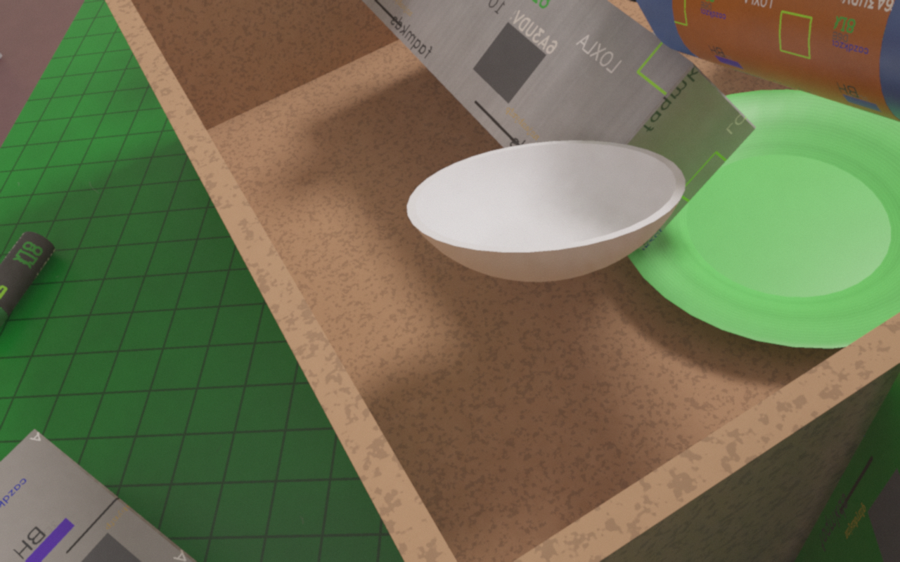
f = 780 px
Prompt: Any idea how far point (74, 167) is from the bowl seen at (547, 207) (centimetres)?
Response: Approximately 33.8 cm

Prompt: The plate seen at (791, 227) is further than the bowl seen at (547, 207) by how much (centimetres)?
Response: Approximately 6.7 cm

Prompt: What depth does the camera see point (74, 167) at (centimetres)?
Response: Approximately 49.3 cm

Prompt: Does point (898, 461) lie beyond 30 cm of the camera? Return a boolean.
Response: False

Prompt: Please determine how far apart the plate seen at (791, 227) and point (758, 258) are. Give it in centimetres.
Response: Approximately 2.5 cm

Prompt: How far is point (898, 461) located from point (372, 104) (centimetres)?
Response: Approximately 39.1 cm

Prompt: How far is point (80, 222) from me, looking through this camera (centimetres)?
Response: Approximately 46.0 cm

